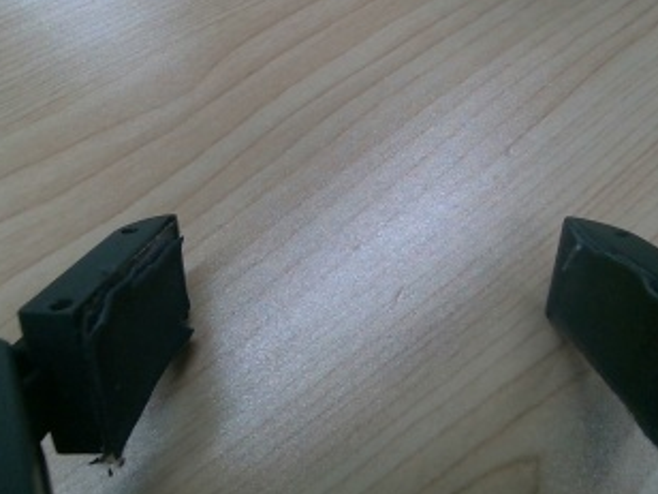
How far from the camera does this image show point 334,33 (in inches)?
5.48

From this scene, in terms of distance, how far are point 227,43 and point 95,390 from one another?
4.28 inches

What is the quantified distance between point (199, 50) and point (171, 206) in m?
0.052

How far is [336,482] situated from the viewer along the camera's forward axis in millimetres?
89

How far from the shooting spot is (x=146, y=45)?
137 mm

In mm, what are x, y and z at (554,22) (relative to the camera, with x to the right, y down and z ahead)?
(70, -69, 141)

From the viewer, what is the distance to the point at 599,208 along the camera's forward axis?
0.114m

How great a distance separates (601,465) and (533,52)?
111 millimetres

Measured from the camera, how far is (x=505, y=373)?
9.7cm

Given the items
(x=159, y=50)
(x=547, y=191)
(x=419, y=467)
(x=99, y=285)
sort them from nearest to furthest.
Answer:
1. (x=99, y=285)
2. (x=419, y=467)
3. (x=547, y=191)
4. (x=159, y=50)

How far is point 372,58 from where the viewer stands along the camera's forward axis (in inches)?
5.31

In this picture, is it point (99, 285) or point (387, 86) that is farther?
point (387, 86)

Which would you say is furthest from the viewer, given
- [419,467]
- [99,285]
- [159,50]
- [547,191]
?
[159,50]

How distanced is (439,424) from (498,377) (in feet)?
0.054

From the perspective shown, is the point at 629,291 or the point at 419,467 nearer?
the point at 629,291

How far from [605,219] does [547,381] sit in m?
0.045

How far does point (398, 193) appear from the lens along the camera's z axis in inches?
4.56

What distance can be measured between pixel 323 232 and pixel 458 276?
0.109ft

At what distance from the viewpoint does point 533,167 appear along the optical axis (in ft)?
0.390

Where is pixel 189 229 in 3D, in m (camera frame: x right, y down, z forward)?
(-0.033, -0.004, 0.112)

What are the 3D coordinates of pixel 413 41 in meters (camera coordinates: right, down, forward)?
(0.025, -0.061, 0.137)

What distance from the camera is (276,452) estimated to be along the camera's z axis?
0.299 ft
